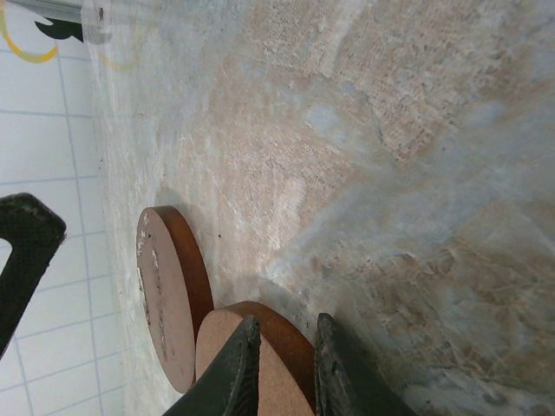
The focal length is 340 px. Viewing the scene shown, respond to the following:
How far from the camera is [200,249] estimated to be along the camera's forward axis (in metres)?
0.170

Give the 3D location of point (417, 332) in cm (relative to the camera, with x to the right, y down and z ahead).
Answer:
(2.9, 2.6, 7.2)

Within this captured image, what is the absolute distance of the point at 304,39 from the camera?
0.090m

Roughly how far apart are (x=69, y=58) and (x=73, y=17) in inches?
2.05

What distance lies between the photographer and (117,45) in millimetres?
270

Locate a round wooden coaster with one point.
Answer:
[221,342]

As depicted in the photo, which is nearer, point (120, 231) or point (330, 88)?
point (330, 88)

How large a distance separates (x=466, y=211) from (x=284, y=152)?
57 mm

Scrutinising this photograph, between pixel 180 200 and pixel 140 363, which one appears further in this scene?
pixel 140 363

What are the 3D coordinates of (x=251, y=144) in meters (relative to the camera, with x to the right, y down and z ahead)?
(-0.010, -0.022, 0.118)

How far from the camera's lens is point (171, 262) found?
0.579 ft

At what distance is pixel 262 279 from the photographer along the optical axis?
0.405ft

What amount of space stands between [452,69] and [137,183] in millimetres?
252

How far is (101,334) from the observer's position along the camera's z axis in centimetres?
53.3

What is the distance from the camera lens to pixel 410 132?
68 mm

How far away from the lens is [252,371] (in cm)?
7.5

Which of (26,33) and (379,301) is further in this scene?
(26,33)

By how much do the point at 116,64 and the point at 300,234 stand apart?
0.263m
